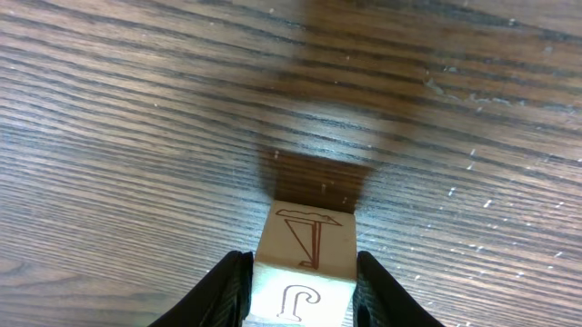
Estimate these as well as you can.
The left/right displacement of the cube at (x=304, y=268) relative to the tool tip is 0.4 cm to the right.
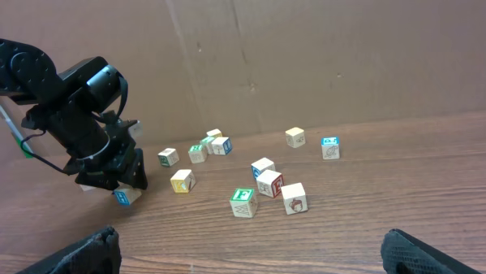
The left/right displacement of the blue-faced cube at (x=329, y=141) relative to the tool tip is 12.8 cm to the right.
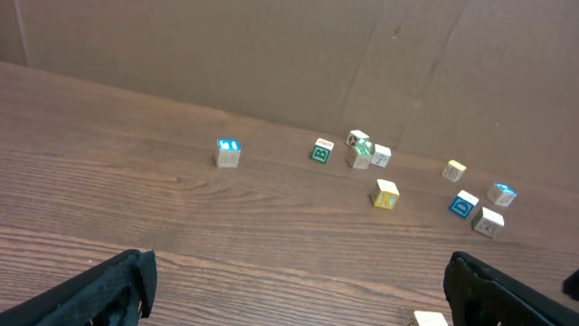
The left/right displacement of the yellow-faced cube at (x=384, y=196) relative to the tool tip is 13.9 cm to the right.
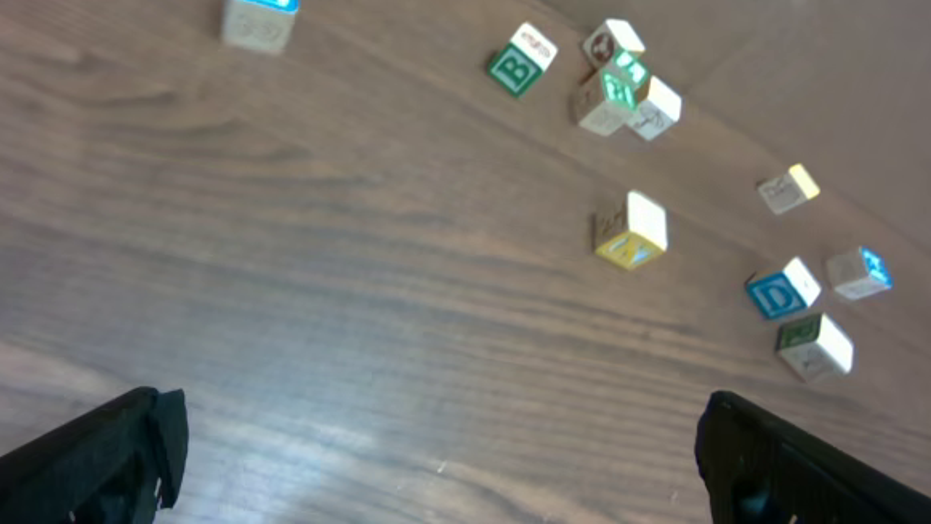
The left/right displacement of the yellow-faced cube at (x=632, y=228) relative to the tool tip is 12.0 cm to the right.
